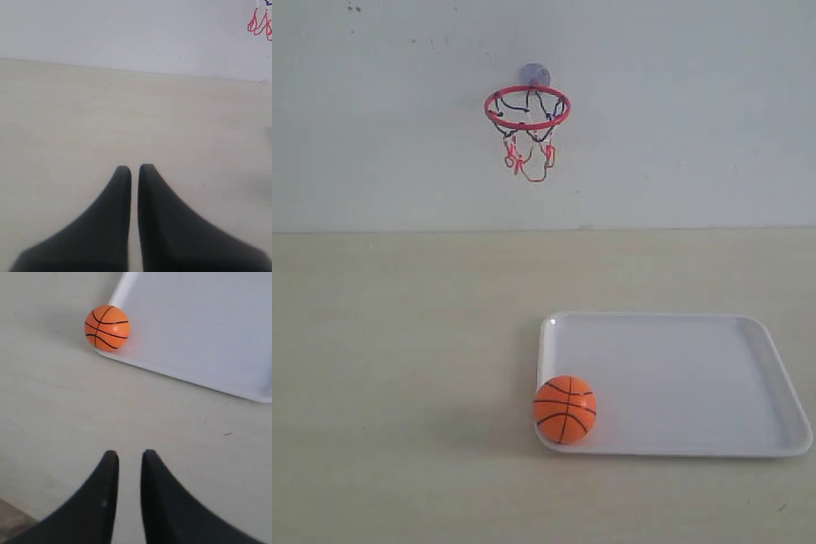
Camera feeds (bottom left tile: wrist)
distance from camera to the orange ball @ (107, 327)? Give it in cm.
34.2 cm
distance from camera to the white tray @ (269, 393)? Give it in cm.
31.3 cm
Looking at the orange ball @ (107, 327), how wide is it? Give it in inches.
2.3 in
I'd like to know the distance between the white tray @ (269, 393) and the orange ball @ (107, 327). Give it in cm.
20.2 cm
